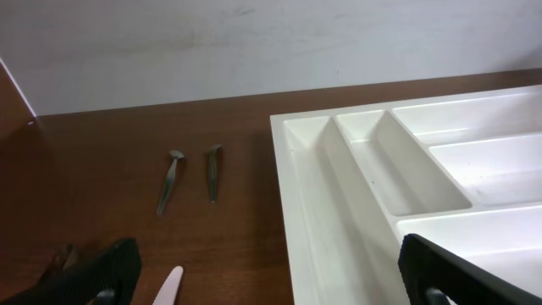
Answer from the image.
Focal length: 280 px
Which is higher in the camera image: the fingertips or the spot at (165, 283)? The fingertips are higher in the camera image.
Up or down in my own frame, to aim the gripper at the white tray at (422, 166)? In the tool frame, the vertical direction toward the white tray at (422, 166) is down.
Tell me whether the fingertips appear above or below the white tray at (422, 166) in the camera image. The fingertips appear below the white tray at (422, 166) in the camera image.
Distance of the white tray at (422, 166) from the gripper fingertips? The Euclidean distance from the gripper fingertips to the white tray is 28.8 cm.
